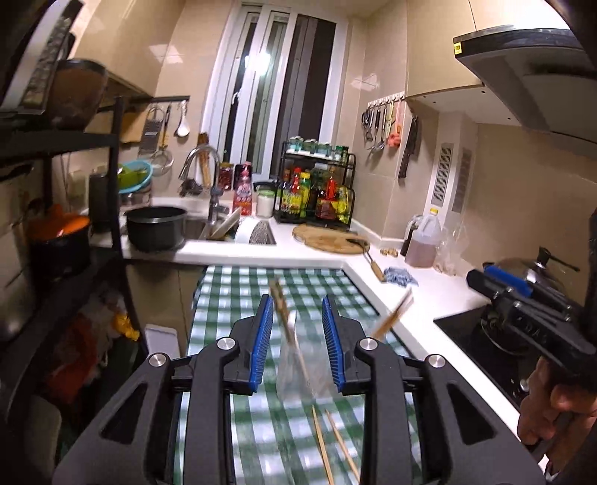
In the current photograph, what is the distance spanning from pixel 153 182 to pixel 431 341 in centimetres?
141.2

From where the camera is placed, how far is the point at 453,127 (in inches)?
29.91

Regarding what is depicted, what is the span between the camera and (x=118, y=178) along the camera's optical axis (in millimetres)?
780

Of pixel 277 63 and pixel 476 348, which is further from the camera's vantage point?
pixel 277 63

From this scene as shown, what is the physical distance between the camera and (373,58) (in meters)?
0.961

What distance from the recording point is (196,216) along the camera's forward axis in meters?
1.122

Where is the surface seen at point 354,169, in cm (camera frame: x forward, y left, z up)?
(122.2, -31.3, 41.2)

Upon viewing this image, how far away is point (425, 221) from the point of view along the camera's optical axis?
2.731 feet

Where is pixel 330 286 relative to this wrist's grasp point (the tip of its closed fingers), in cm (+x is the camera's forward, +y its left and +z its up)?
(60.7, -10.4, -10.8)

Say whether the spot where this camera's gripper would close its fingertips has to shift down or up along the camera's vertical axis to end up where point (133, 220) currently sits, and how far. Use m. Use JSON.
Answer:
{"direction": "up", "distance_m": 0.100}

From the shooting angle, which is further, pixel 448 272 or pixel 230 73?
pixel 230 73

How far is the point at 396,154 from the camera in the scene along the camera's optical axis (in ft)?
2.857

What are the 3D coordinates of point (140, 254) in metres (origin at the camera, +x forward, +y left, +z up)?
(0.643, 0.536, -0.042)

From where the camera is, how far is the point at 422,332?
46.4 cm

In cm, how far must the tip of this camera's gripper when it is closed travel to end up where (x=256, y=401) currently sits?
30.5

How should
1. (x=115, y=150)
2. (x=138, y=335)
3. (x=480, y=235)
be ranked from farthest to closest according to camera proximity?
1. (x=480, y=235)
2. (x=138, y=335)
3. (x=115, y=150)

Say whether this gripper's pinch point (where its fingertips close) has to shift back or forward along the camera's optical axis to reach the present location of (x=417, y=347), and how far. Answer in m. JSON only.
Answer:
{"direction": "forward", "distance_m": 0.298}

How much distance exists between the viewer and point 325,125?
49.88 inches

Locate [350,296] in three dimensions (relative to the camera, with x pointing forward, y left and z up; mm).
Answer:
(691, -162, -168)

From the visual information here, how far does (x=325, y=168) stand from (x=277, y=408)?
46.33 inches

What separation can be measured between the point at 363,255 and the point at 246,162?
2.454ft

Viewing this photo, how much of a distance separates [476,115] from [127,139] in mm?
1750

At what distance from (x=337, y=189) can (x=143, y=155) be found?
1.121 meters

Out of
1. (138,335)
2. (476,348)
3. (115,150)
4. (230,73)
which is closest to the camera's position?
(476,348)

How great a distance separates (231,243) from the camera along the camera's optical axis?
32.36 inches

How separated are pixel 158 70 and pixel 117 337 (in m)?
1.341

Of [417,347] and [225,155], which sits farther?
[225,155]
